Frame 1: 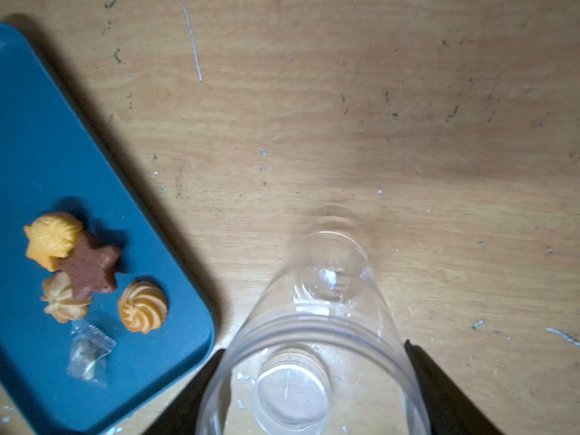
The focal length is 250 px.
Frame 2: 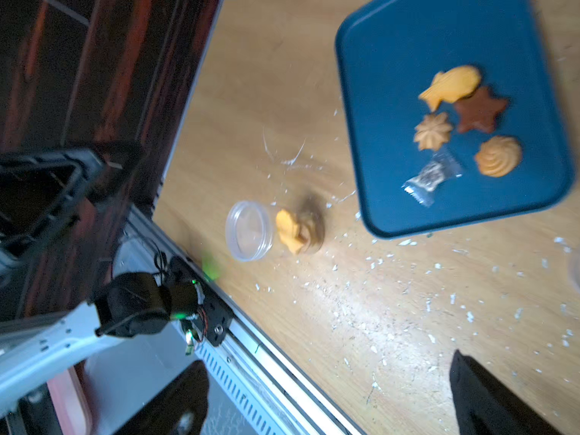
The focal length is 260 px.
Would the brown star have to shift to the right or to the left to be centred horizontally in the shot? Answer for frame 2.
left
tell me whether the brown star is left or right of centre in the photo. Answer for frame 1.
left
